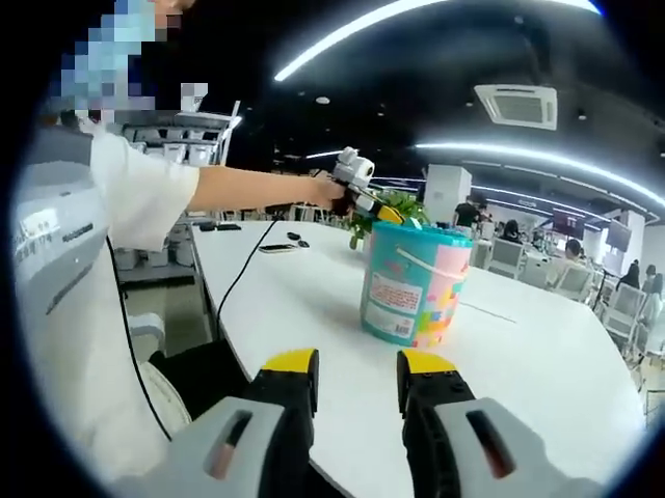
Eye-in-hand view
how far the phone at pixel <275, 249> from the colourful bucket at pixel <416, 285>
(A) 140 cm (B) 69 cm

B

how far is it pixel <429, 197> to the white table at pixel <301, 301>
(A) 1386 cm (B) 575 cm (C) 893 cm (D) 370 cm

B

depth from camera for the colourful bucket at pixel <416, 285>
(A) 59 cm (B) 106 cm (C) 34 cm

C

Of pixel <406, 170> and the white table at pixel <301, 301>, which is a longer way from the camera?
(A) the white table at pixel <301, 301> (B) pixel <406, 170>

B

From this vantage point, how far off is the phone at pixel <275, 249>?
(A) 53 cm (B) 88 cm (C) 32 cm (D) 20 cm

B

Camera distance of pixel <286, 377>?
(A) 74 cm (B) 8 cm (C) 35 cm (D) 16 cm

B

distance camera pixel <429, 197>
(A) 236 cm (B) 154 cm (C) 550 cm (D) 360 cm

C

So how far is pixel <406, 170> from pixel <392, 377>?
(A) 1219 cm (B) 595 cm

B

